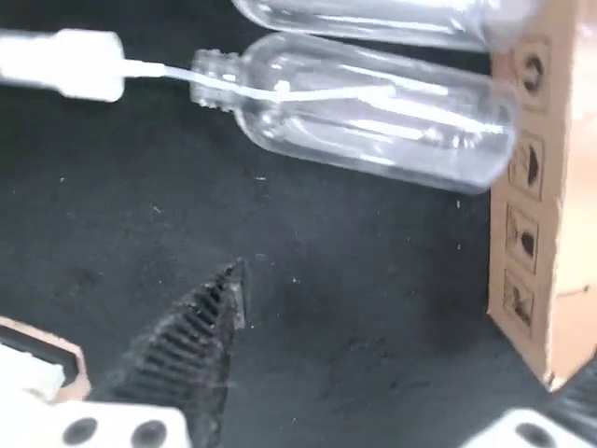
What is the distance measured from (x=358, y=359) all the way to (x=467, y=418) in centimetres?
8.7

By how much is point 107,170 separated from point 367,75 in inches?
4.52

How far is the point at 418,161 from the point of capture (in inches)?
7.22

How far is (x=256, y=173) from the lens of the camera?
0.186 m

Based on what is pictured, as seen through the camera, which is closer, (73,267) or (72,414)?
(72,414)

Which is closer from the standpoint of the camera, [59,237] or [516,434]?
[516,434]

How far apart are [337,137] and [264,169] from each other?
3.4 centimetres

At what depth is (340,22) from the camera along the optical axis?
0.540 ft

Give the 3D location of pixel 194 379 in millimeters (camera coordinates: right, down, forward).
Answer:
(-21, 34, 91)

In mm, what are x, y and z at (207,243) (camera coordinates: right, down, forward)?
(-40, 10, 197)

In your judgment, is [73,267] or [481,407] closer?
[73,267]

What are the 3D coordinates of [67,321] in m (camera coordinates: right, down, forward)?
(-0.109, 0.048, 0.205)

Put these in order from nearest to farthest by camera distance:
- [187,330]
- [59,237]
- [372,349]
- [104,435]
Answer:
1. [104,435]
2. [187,330]
3. [59,237]
4. [372,349]

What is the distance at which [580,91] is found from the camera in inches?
7.39

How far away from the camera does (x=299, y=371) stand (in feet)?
0.756

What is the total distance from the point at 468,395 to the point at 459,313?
0.060 metres

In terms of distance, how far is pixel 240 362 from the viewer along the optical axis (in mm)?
224

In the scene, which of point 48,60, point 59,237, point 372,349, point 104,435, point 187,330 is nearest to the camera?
point 104,435

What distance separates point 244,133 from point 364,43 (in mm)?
60

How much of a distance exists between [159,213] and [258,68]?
7.6cm

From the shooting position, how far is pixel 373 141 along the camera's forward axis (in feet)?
0.588

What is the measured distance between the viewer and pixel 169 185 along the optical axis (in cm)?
18.5

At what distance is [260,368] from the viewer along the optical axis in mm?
227
